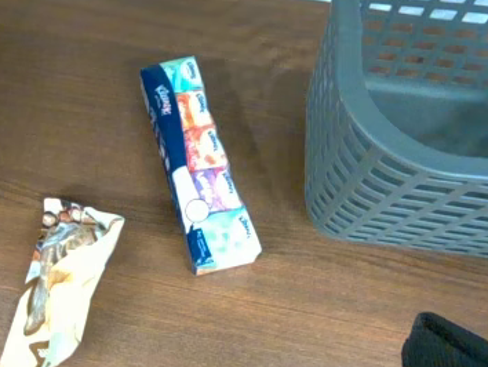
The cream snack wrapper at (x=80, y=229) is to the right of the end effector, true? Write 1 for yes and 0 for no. 0
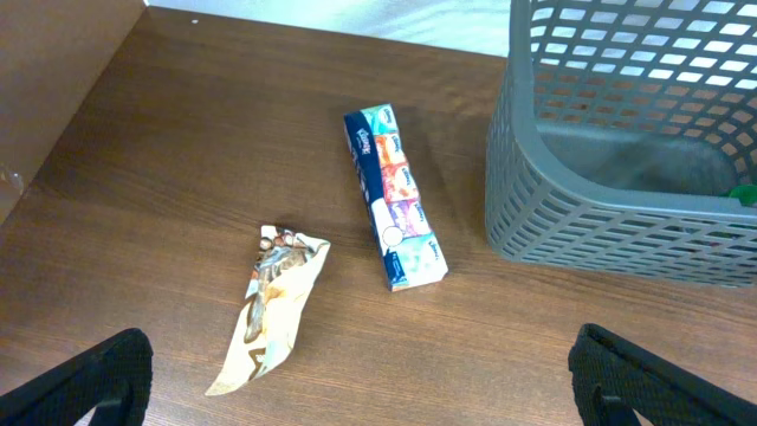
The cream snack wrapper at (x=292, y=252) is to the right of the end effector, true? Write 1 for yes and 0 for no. 0
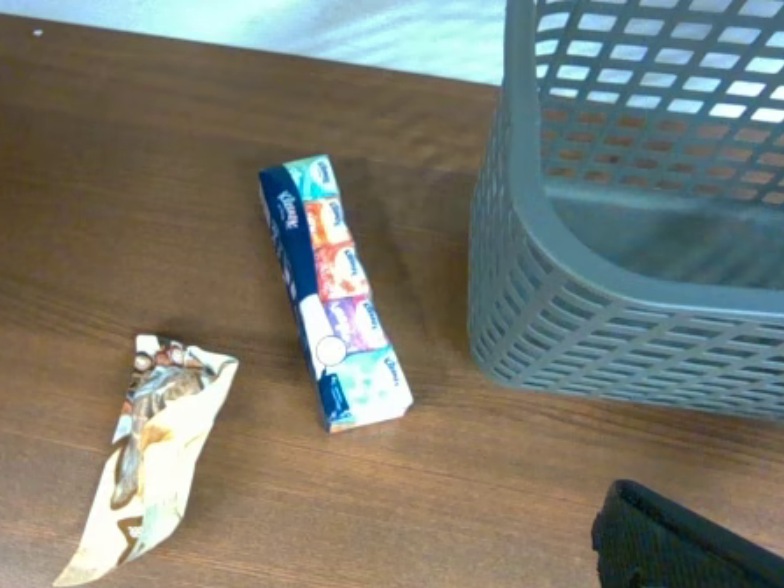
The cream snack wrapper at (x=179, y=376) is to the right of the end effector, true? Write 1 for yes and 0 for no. 0
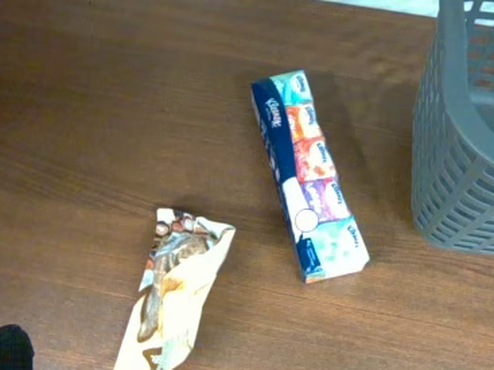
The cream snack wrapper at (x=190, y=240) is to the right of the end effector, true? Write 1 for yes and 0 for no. 0
